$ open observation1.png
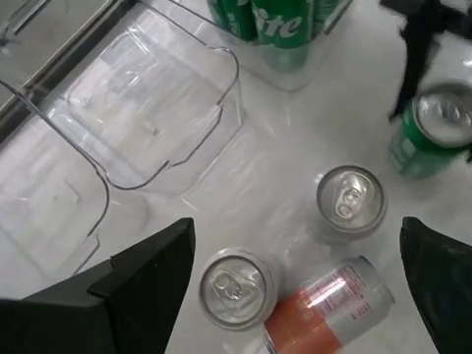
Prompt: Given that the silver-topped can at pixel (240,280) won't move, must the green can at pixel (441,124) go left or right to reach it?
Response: left

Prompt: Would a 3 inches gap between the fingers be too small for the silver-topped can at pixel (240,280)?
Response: no

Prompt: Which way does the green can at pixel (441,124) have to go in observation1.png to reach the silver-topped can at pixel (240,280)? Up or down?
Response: down

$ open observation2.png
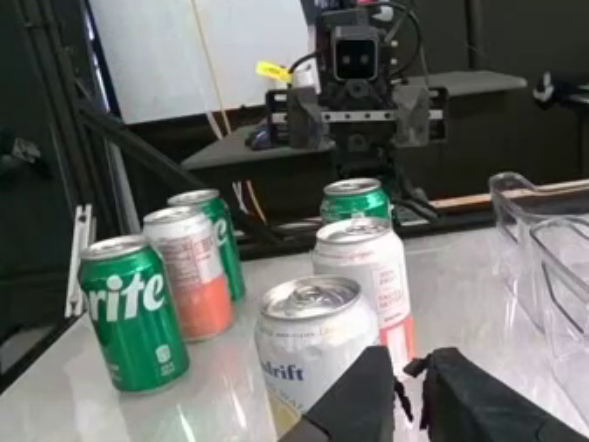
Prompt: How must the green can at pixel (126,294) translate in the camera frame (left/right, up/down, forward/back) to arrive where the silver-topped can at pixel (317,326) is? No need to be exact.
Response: 6 inches to the right, 0 inches down and 6 inches back

